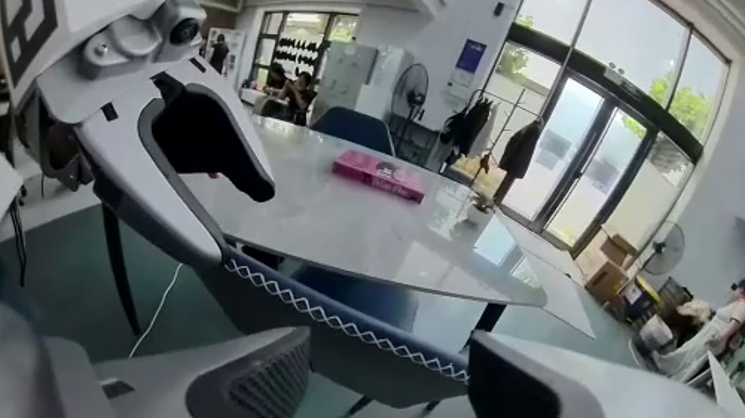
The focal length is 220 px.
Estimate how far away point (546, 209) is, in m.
3.147
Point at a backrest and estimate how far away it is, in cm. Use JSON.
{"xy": [345, 124], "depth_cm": 99.6}
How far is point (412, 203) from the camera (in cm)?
57.1
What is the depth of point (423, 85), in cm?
299.8
